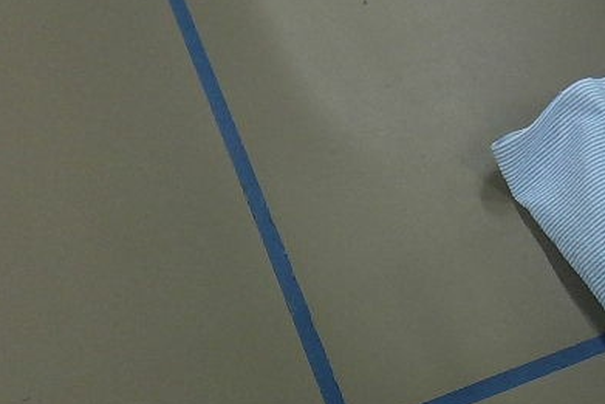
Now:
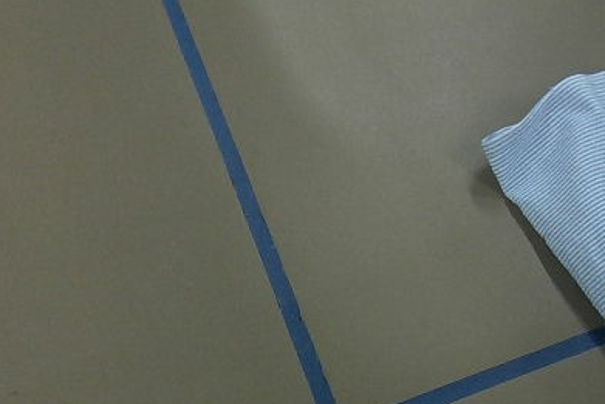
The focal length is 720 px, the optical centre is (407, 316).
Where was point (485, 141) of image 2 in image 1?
[494, 145]
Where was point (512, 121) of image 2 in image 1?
[522, 125]
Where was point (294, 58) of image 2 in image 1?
[303, 63]
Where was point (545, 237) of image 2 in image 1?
[555, 241]
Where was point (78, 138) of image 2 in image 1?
[88, 145]
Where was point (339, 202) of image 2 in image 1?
[349, 206]
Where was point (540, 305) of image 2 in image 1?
[551, 309]
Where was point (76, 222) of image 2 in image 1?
[87, 228]
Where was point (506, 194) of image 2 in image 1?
[516, 198]
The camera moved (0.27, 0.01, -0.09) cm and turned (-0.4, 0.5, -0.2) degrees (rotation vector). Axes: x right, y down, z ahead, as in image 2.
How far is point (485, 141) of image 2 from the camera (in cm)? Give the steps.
Match in image 1: (494, 145)
Lens distortion: small
Corrected for the turn = (494, 145) rotated by (0.4, -0.5, 0.2) degrees = (488, 140)
Disparity in x = 488 - 485 = 3 px, too small to triangulate
Estimated depth: about 43.3 cm
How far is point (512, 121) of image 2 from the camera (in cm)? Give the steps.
Match in image 1: (522, 125)
Lens distortion: small
Corrected for the turn = (522, 125) rotated by (0.4, -0.5, 0.2) degrees = (516, 120)
Disparity in x = 516 - 512 = 4 px, too small to triangulate
Estimated depth: about 46.1 cm
